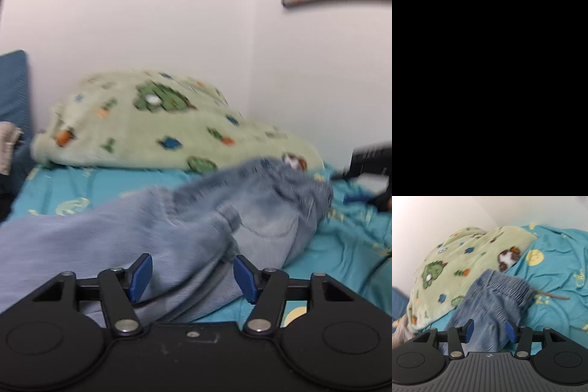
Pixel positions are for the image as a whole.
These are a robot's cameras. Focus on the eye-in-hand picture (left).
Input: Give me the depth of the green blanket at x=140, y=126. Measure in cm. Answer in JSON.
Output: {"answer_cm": 55.6}
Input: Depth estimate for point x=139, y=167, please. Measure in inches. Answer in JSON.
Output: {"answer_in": 20.8}
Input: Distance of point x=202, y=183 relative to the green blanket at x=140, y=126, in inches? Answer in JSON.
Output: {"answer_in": 10.4}
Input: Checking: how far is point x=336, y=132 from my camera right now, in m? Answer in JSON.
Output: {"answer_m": 0.714}
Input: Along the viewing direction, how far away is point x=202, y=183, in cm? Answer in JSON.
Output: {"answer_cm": 41.2}
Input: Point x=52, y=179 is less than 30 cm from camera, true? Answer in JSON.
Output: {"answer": false}
